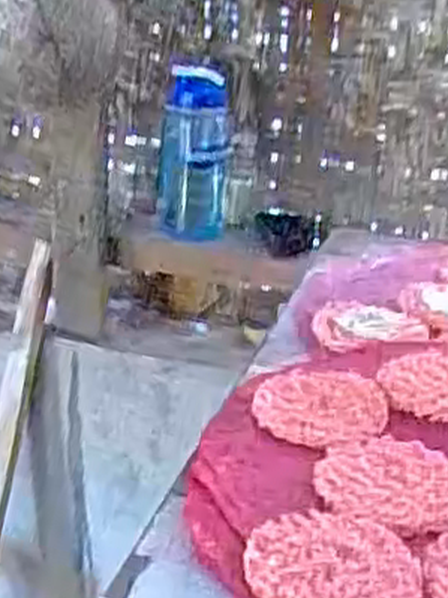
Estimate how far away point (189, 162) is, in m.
1.19
